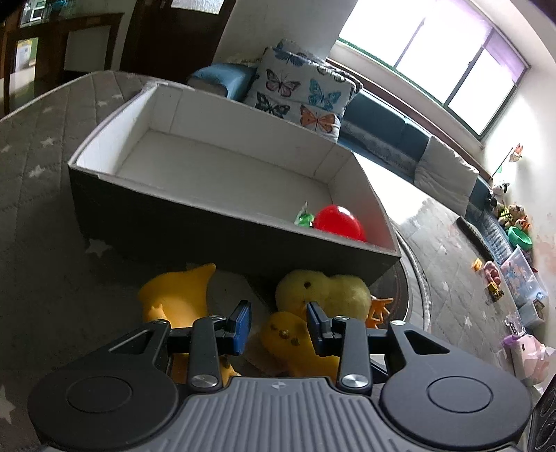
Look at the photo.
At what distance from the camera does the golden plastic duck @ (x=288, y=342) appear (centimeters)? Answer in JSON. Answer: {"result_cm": 15.6}
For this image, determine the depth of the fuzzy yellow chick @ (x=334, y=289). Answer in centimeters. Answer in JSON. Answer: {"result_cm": 18.5}
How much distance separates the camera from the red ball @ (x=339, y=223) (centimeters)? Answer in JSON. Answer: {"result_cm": 23.0}
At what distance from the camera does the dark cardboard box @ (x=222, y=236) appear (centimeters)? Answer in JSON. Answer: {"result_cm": 17.5}
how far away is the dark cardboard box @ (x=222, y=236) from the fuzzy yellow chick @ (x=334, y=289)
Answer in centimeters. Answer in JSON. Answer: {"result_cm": 8.8}
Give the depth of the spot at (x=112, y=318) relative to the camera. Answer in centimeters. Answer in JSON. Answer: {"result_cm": 14.6}
